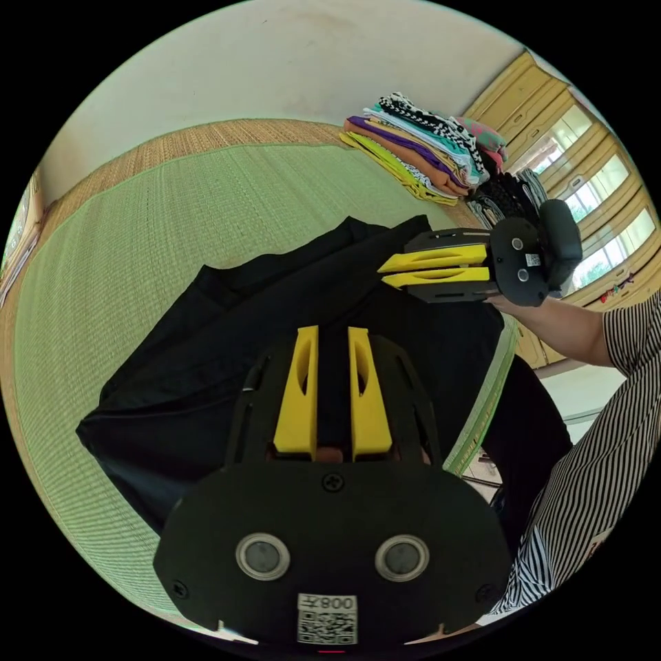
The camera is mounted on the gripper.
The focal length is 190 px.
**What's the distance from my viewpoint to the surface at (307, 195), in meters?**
Somewhere near 0.313 m.

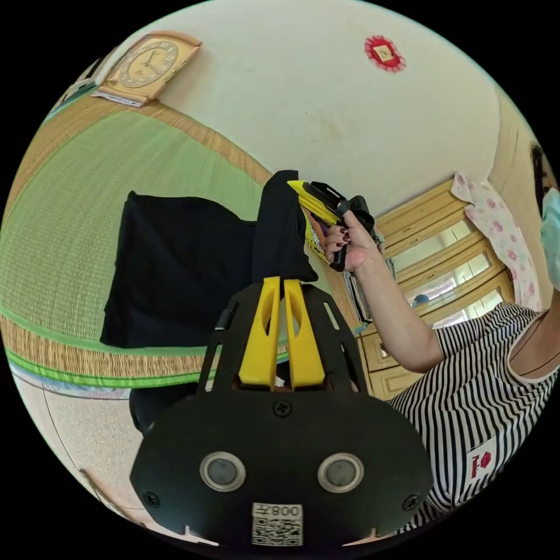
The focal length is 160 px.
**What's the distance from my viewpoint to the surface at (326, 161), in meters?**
Somewhere near 0.982 m.

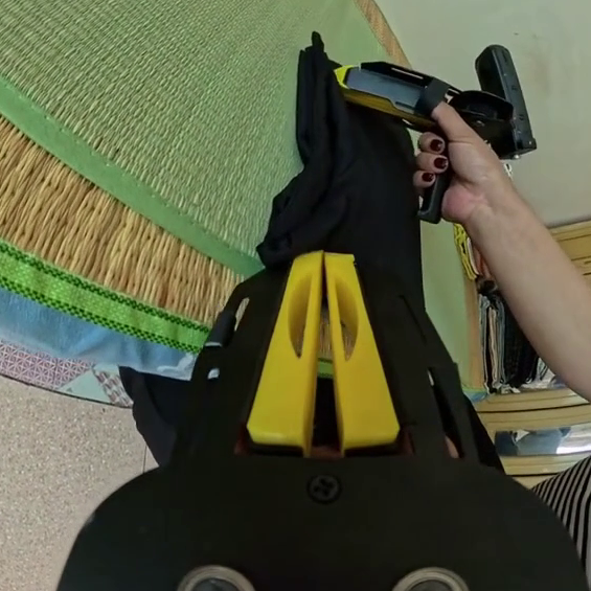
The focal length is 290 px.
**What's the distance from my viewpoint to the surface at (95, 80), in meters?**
Somewhere near 0.118 m.

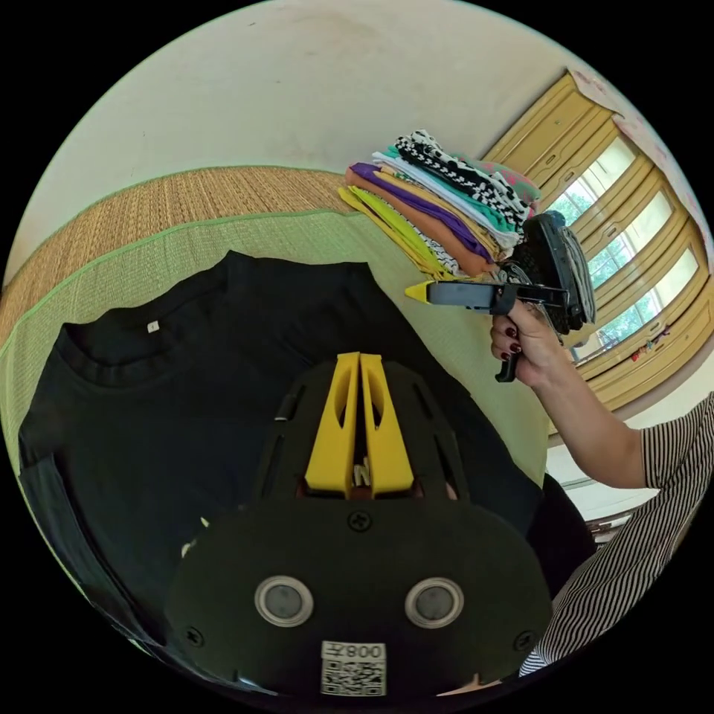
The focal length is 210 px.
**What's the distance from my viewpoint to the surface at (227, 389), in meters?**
Somewhere near 0.183 m.

